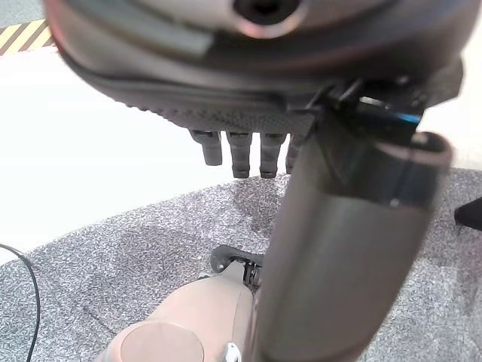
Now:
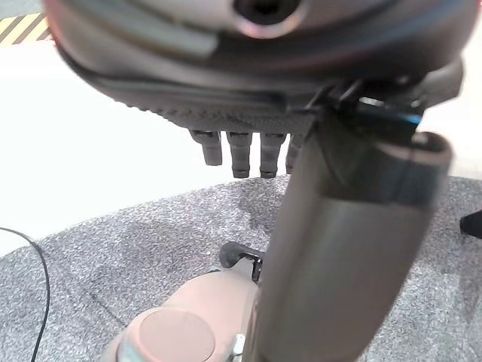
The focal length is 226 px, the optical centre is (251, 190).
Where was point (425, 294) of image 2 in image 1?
[423, 288]
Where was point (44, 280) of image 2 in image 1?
[33, 293]
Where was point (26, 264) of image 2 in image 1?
[16, 278]
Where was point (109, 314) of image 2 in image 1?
[101, 325]
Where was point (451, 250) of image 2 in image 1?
[447, 241]
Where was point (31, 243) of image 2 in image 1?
[19, 256]
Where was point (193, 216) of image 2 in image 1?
[183, 221]
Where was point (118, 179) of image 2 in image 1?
[104, 188]
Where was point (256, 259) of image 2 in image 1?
[247, 261]
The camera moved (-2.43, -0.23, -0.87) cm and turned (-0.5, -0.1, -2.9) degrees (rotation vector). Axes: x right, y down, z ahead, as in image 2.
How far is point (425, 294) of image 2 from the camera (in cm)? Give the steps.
In image 1: (423, 288)
Lens distortion: small
With the camera's turn undone = (423, 288) rotated by (0.5, 0.1, 2.9) degrees = (418, 294)
Shift in x = 418 - 425 = -7 px, too small to triangulate
Estimated depth ≈ 50.5 cm
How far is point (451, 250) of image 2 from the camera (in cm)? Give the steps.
In image 1: (447, 241)
Lens distortion: small
With the camera's turn undone = (447, 241) rotated by (0.5, 0.1, 2.9) degrees = (444, 249)
Shift in x = 444 - 451 = -7 px, too small to triangulate
Estimated depth ≈ 51.9 cm
